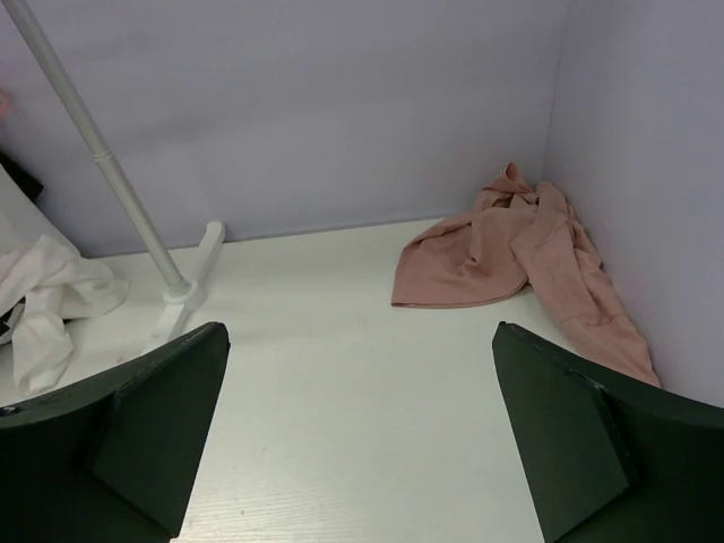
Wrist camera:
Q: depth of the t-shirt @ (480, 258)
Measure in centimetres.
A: 63.8 cm
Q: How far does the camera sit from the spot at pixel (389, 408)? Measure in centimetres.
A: 51.2 cm
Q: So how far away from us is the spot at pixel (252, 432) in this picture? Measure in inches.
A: 20.1 in
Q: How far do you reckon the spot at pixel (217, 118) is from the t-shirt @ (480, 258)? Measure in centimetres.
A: 45.7 cm
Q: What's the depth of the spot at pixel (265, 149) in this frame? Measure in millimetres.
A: 734 mm
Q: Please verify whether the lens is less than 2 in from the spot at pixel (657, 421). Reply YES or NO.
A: NO
